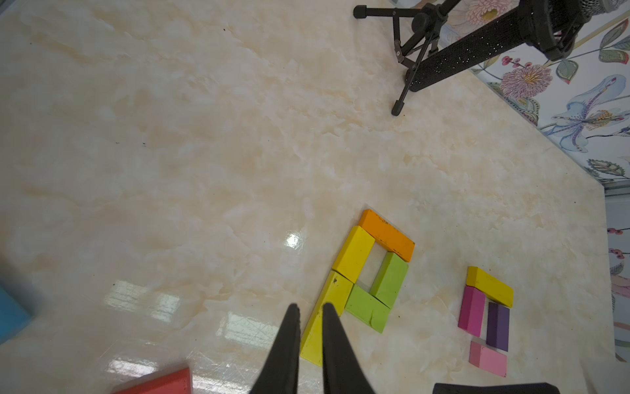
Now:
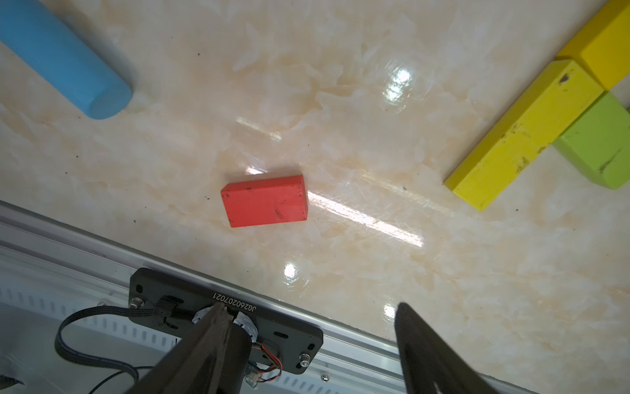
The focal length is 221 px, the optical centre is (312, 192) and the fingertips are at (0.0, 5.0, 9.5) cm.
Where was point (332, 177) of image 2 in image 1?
[215, 363]
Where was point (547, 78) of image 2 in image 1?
[329, 280]
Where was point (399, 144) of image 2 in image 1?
[262, 326]
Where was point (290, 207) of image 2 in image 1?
out of view
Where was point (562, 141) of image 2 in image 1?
[347, 310]
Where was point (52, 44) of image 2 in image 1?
out of view
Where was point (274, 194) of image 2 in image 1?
[160, 392]
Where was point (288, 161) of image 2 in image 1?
[177, 357]
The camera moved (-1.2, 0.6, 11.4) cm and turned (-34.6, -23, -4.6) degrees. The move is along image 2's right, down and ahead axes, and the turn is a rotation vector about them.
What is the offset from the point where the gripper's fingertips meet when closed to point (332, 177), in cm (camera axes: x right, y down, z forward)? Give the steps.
Match in image 1: (215, 363)
Lens distortion: small, but non-square pixels can throw off triangulation
Depth ≈ 16.7 cm
Right of the camera = (x - centre x) · depth / focal length = (332 - 312) · 16.7 / 221 = 1.5 cm
Down from the camera = (y - centre y) · depth / focal length = (177 - 192) · 16.7 / 221 = -1.1 cm
From the fingertips = (right, down, depth) - fingertips = (1.5, -1.1, 16.7) - (0.0, 5.0, 9.5) = (1.5, -6.1, 7.2) cm
Between the fingers? no
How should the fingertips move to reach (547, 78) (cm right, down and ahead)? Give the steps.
Match in image 1: (329, 280)
Lens distortion: small
Corrected for the turn = (329, 280) rotated by (34.6, 23, 4.6) degrees = (423, 147)
Disparity in x = 423 - 547 = -124 px
Pixels from centre = 423 - 312 = 111 px
Depth = (focal length · move right - pixels from centre · move ahead) / disparity = (221 · (-1.2) - 111 · 11.4) / (-124) = (-265.2 - 1265.4) / (-124) = -1530.6 / (-124) = 12.3 cm
Right of the camera ≈ 13.2 cm
Down from the camera ≈ -6.0 cm
From the fingertips = (right, down, depth) - fingertips = (13.2, -6.0, 12.3) - (0.0, 5.0, 9.5) = (13.2, -11.0, 2.8) cm
Between the fingers? no
